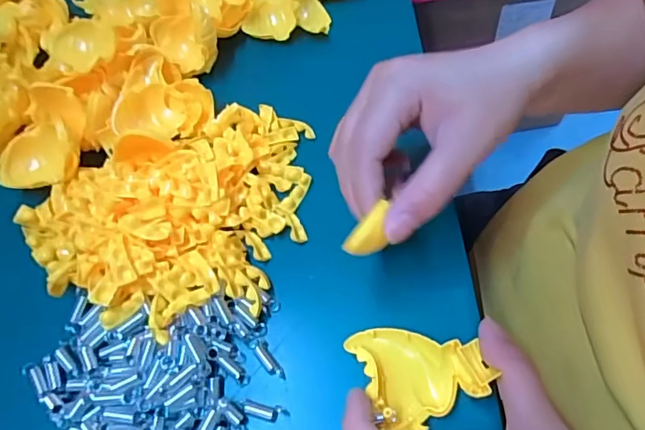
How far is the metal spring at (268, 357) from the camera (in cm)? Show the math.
Endpoints: (254, 338), (280, 377)
Physical size ≈ 2.7 cm
Size in the image = sqrt((280 - 254)^2 + (377 - 338)^2) = 47 px
Focal length ≈ 500 px
Depth = focal length * physical size / size in the image = 500 * 2.7 / 47 = 28.7 cm
